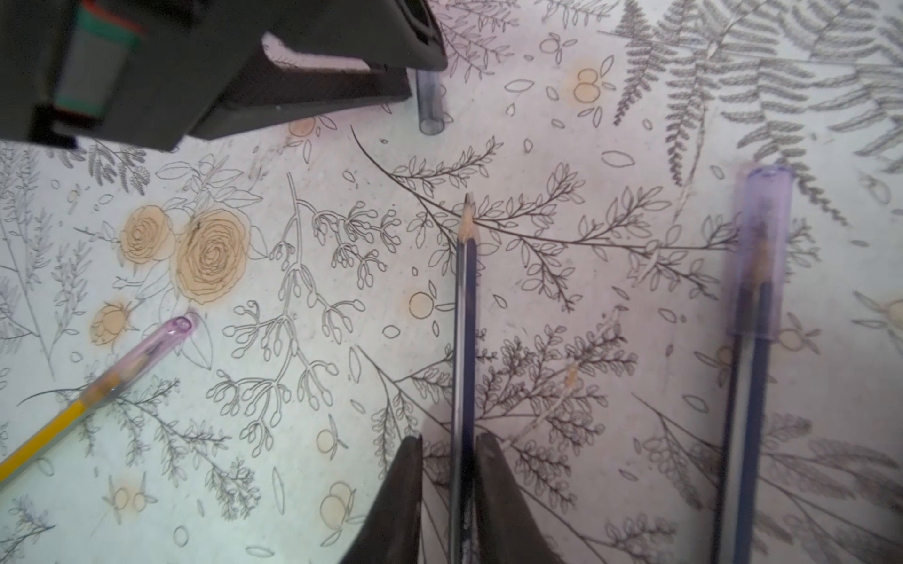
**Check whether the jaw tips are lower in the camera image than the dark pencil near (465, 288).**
yes

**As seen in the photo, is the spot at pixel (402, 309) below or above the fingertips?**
above

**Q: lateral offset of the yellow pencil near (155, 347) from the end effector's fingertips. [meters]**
left by 0.114 meters

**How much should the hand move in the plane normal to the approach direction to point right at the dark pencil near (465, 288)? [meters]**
right by 0.006 meters; up by 0.037 meters

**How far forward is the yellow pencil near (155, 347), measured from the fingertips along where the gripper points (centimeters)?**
roughly 3.5 centimeters

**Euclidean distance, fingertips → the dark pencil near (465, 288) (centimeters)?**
roughly 4.9 centimeters

